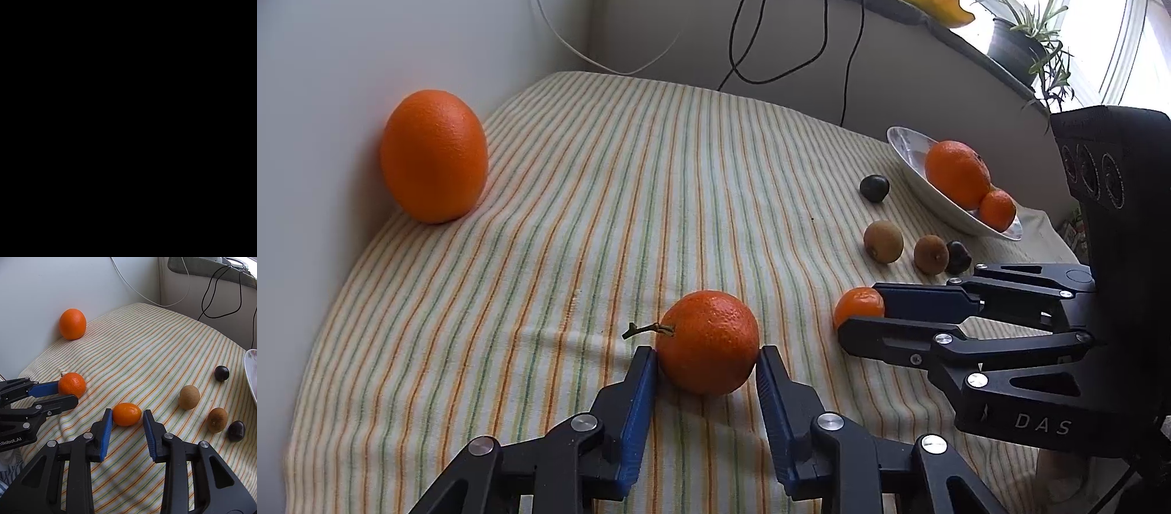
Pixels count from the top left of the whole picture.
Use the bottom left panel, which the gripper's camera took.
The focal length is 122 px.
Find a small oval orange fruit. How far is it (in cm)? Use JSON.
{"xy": [127, 414], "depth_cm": 11.3}
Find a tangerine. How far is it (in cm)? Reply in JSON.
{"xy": [72, 385], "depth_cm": 13.4}
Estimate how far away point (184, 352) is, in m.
0.178
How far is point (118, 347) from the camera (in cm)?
20.1
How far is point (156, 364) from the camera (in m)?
0.171
